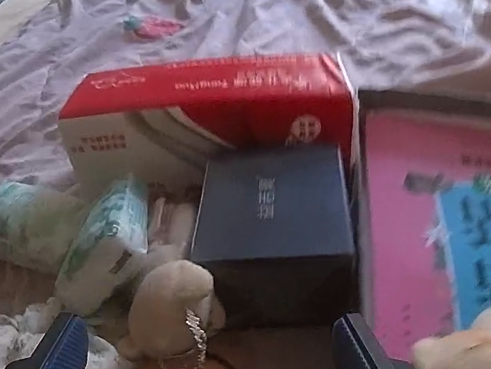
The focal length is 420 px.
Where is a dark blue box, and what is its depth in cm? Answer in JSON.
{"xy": [273, 237], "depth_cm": 18.8}
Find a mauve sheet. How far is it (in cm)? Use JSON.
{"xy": [420, 6], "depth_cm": 44.8}
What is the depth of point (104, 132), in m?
0.241
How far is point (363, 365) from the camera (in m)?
0.092
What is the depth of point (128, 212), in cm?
20.5
